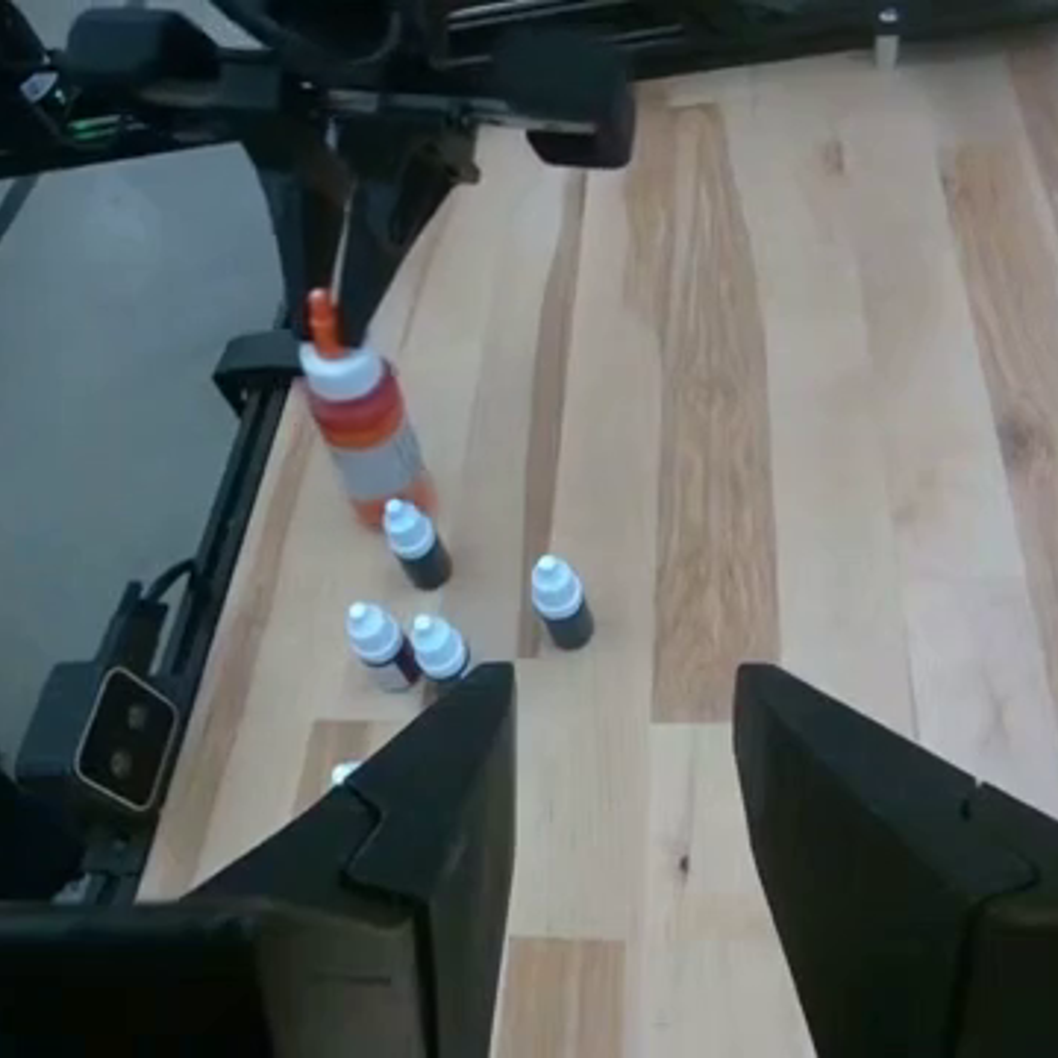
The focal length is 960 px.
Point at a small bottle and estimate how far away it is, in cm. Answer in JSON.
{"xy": [418, 545], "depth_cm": 37.1}
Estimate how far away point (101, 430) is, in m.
1.772
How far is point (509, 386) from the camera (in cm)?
44.7
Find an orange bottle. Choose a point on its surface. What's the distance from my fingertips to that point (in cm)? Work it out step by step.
Where the fingertips would meet: pixel (626, 698), depth ≈ 10.9 cm
Orange bottle: pixel (360, 409), depth ≈ 34.8 cm
Forward = object depth − fingertip depth = 34.8 − 10.9 = 23.9 cm
Right of the fingertips ≈ -7.4 cm
Down from the fingertips ≈ -6.4 cm
Straight-line distance = √(forward² + right² + down²) = √(23.9² + (-7.4)² + (-6.4)²) = 25.8 cm
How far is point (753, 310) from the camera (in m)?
0.441
